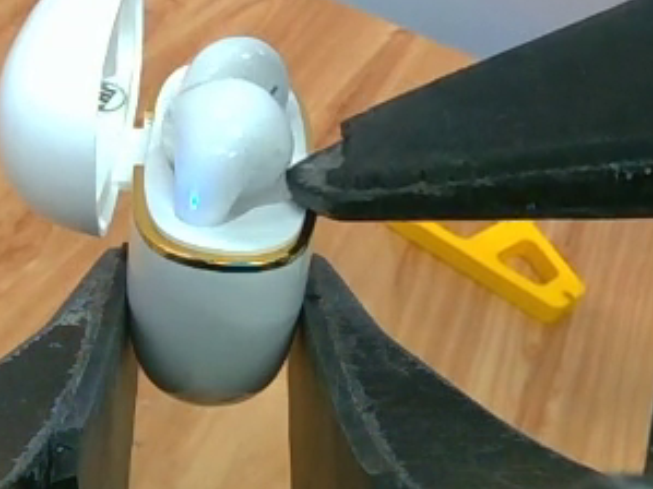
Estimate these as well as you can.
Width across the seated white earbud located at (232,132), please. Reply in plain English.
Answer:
Best guess: 14 millimeters.
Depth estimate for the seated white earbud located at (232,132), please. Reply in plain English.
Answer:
Looks like 109 millimeters.
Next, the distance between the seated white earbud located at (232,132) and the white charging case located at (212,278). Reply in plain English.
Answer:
It comes to 17 millimeters.
